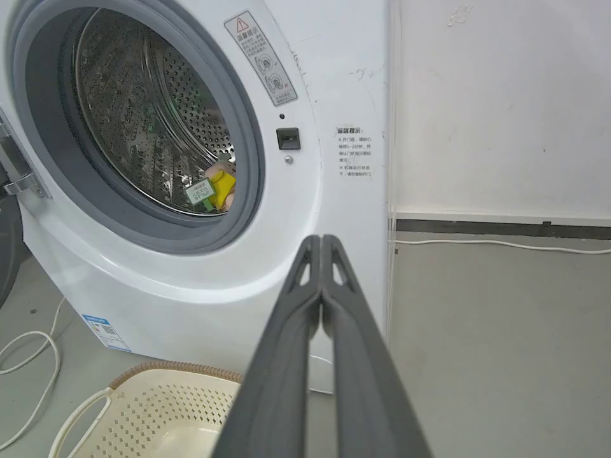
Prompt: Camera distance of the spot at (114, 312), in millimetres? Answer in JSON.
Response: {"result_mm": 585}

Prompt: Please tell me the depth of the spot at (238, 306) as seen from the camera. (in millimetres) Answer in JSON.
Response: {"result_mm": 457}

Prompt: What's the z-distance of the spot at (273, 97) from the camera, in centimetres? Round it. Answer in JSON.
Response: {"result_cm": 29}

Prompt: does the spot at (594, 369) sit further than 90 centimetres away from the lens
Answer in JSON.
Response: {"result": false}

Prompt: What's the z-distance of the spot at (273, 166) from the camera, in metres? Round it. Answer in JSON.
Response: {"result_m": 0.33}

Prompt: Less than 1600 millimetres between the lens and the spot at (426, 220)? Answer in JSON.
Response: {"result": true}

